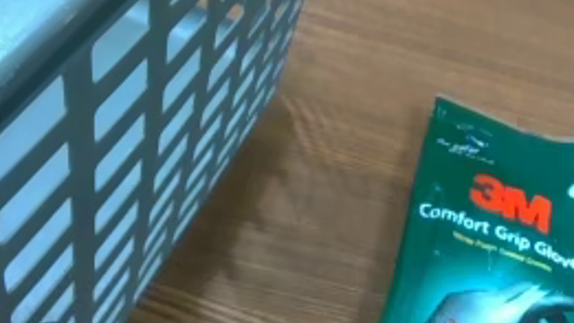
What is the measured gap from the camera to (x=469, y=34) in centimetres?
58.4

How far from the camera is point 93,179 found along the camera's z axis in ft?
0.703

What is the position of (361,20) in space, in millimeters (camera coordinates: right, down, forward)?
(61, -114, 575)

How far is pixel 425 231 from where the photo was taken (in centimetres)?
42.6

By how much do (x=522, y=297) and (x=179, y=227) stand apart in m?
0.195

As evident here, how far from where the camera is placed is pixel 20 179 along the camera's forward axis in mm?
169

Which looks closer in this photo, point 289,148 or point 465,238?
point 465,238

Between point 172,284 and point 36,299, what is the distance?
0.635ft

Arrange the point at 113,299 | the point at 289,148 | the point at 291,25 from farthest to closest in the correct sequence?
the point at 289,148
the point at 291,25
the point at 113,299

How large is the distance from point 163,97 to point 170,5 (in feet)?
0.154

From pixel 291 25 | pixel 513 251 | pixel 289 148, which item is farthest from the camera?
pixel 289 148

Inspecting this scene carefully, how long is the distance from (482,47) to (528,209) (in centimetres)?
18.3

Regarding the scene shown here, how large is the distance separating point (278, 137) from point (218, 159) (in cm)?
10.9

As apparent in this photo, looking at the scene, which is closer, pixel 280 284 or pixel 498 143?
pixel 280 284

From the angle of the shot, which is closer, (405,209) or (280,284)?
(280,284)

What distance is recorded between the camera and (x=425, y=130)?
50.3 centimetres

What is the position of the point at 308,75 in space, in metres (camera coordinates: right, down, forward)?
(0.017, -0.063, 0.526)

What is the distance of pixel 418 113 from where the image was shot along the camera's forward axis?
0.514 meters

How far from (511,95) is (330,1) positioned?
0.167 meters

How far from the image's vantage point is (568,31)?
606 mm

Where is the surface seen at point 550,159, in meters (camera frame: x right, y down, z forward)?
(0.184, -0.001, 0.477)

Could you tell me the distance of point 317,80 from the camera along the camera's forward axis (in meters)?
0.524

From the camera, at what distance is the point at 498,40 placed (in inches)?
23.00
